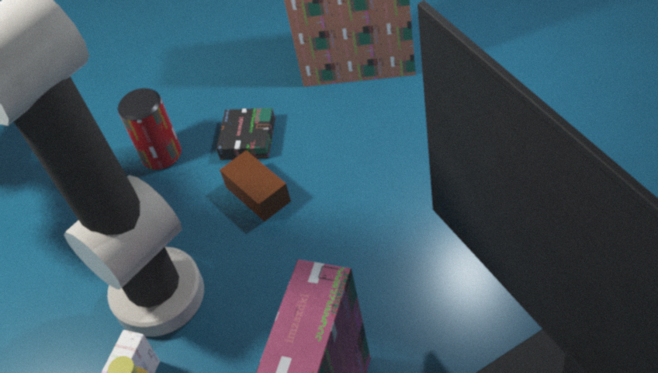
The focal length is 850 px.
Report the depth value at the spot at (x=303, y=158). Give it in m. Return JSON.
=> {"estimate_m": 1.32}
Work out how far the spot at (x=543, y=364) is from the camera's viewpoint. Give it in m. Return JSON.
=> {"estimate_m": 1.04}
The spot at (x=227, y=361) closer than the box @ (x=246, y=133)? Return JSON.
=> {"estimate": true}
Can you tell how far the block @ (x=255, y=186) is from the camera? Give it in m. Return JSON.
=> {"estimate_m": 1.24}
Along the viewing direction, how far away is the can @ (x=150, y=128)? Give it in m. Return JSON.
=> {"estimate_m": 1.27}
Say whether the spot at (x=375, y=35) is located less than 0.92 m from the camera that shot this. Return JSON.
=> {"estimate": false}
